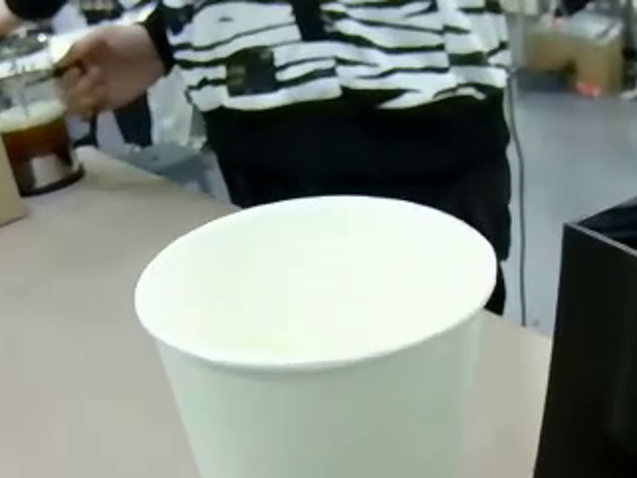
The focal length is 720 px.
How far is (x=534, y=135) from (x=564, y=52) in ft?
4.073

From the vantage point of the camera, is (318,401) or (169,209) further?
(169,209)

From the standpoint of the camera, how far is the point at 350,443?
0.502ft

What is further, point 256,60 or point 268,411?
point 256,60

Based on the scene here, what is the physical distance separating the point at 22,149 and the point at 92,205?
12.7cm

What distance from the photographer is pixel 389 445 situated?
157 millimetres

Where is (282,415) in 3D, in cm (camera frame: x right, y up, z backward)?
(-0.7, -3.7, -14.9)

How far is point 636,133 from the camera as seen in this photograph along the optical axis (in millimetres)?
3712

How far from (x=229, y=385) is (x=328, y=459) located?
0.028 metres

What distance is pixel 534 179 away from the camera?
3157mm

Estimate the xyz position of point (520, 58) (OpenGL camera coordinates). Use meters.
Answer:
(1.450, 1.299, -4.930)

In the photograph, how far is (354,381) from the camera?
14.5 cm

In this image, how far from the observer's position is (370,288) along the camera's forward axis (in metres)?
0.214

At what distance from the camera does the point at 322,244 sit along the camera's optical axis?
21.4cm

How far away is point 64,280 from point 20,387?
0.147 meters

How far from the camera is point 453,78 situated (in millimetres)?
591

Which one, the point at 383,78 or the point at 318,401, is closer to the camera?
the point at 318,401

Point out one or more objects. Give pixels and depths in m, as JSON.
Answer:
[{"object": "dark drink", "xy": [36, 147], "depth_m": 0.749}]
